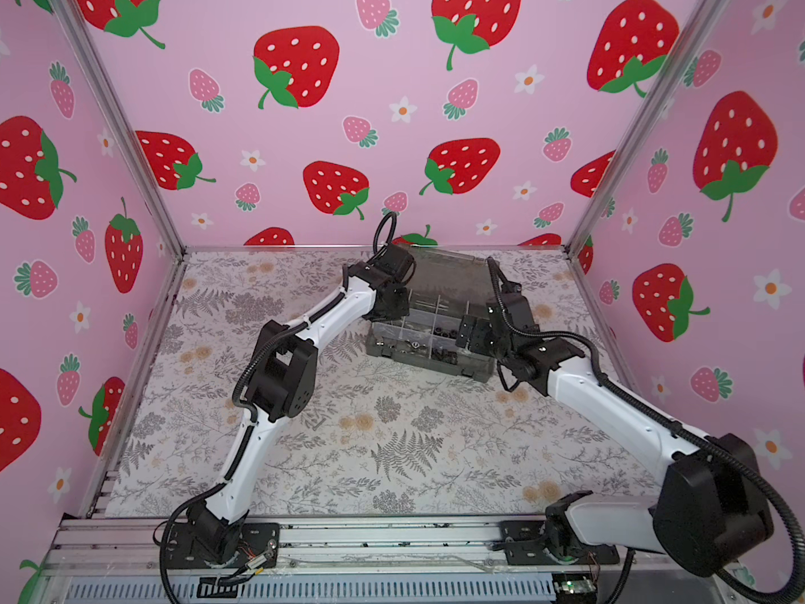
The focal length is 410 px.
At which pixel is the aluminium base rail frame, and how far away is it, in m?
(381, 561), 0.744 m
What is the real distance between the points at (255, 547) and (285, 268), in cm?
68.6
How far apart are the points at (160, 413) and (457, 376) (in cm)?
67.5
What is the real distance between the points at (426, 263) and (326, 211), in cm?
32.4
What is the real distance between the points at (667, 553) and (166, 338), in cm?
102.5
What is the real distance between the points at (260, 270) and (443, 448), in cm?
67.8
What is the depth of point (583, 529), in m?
0.63
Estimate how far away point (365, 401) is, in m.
0.94
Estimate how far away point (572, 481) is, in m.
0.83
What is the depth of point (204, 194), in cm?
111.3
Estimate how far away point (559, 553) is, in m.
0.68
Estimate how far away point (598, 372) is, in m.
0.55
